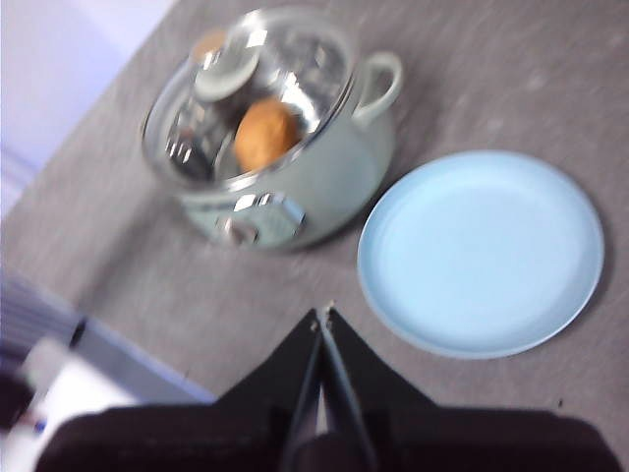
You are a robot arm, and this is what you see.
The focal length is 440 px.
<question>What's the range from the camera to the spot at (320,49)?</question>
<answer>About 45.7 cm.</answer>
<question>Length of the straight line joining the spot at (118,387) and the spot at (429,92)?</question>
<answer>About 49.0 cm.</answer>
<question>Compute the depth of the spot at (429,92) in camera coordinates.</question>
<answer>About 52.2 cm.</answer>
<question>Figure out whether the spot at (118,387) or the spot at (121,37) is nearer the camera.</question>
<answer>The spot at (118,387).</answer>
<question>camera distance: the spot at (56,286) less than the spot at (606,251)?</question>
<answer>No.</answer>
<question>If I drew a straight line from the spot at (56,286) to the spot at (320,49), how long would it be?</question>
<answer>About 47.8 cm.</answer>
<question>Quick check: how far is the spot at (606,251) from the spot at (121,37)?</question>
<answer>About 120.0 cm.</answer>
